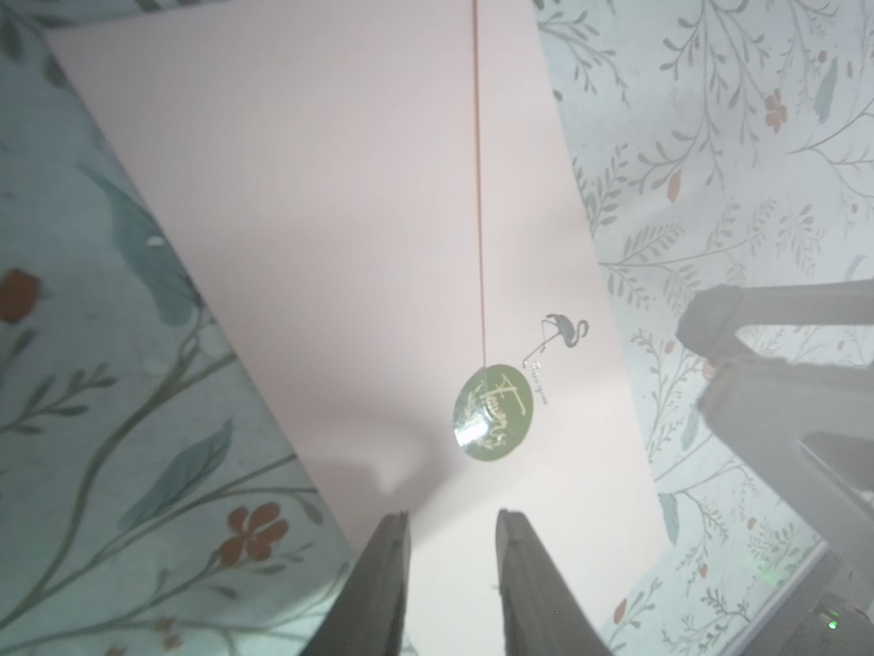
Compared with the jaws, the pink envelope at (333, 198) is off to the left.
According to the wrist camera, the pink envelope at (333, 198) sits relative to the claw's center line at 7.4 cm up.
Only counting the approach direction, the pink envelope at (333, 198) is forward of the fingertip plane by 2.4 cm.
